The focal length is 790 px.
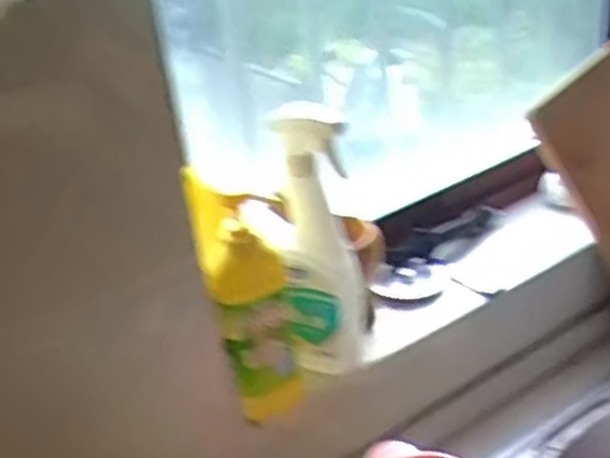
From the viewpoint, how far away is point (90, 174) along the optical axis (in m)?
0.857

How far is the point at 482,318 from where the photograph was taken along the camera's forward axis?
0.890 meters

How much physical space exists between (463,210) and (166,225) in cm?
38.1

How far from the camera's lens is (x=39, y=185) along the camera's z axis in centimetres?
87.7

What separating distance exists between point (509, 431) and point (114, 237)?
0.526m

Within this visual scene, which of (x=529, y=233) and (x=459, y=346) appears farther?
(x=529, y=233)

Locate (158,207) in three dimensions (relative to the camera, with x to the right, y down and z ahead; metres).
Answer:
(-0.158, -0.023, 0.851)

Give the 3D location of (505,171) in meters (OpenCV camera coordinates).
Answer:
(0.263, -0.076, 1.027)

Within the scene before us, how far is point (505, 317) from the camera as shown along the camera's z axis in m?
0.907

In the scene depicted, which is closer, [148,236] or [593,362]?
[148,236]

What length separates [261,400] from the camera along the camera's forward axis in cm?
75.4

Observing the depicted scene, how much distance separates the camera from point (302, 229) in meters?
0.745

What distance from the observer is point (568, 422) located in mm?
932

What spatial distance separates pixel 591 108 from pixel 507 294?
0.891 feet

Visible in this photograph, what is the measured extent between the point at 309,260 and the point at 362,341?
0.139 m

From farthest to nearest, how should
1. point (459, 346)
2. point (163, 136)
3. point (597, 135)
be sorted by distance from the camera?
point (597, 135), point (459, 346), point (163, 136)

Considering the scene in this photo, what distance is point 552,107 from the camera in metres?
0.944

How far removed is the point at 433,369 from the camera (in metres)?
0.915

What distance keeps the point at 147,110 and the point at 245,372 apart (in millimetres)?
279

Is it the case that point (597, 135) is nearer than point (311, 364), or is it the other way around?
point (311, 364)

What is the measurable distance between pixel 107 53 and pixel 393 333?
0.421 m

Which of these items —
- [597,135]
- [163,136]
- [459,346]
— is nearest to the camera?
[163,136]

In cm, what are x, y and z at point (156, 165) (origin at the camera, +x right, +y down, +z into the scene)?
(-15.5, -6.6, 82.4)
